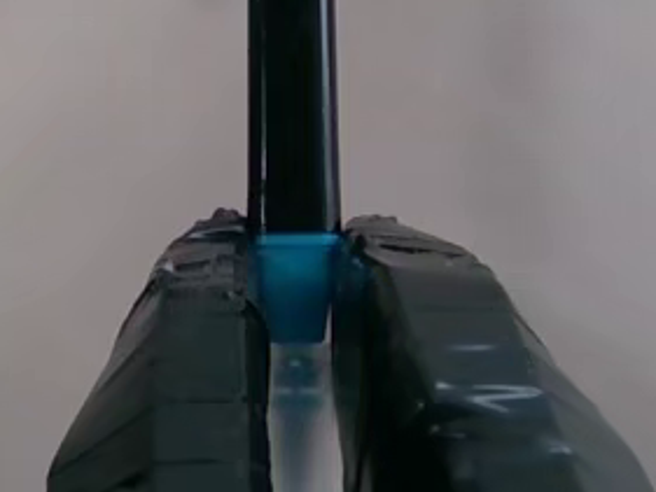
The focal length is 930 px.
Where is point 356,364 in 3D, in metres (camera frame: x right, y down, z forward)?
(0.002, 0.010, 0.081)

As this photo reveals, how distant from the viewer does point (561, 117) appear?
12.7 cm

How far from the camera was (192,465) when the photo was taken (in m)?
0.060

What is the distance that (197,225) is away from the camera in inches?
3.92

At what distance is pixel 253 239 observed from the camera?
0.094 m

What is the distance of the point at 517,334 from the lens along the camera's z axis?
0.237 feet

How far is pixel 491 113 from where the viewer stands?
12.7cm

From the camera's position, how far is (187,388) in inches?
2.54

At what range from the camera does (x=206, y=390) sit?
0.211 feet

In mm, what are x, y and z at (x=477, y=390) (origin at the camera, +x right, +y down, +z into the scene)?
(10, 10, 66)

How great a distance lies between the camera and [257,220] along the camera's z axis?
0.316 ft
